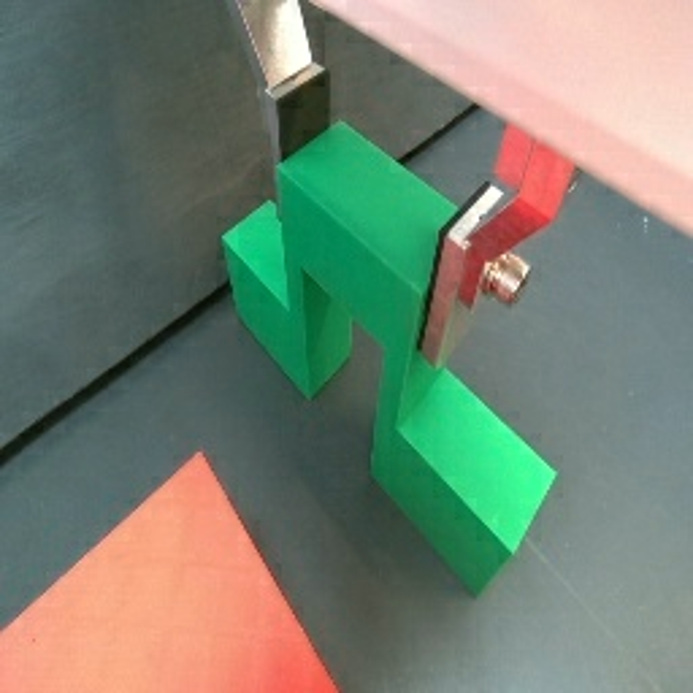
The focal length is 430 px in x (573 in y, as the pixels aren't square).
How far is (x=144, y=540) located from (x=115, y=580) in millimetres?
11

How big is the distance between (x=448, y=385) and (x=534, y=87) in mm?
125

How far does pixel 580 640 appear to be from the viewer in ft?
0.547

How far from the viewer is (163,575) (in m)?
0.125

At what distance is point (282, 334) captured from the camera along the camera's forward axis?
215 mm

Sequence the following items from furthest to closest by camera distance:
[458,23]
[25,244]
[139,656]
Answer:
[25,244], [139,656], [458,23]

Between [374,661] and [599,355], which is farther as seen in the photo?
[599,355]

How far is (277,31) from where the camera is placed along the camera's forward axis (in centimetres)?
14.1

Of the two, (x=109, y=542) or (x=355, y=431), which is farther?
(x=355, y=431)

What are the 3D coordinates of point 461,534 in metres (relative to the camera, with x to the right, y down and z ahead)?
(0.048, 0.055, 0.166)

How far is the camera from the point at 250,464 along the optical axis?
20.1 cm

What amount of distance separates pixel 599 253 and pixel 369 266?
207mm

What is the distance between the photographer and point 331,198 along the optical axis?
0.142 m

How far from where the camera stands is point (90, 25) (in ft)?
0.661

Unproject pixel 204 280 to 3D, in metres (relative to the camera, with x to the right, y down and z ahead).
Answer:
(-0.074, -0.029, 0.235)

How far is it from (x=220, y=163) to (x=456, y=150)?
0.582 ft

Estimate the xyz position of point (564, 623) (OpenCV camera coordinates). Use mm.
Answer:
(91, 83, 170)

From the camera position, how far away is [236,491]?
0.641 feet

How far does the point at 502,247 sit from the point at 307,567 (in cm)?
12.8

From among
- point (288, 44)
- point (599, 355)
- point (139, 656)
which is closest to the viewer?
point (139, 656)

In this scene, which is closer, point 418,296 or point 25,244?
point 418,296

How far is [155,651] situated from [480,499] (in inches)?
4.41

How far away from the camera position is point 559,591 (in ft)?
0.575
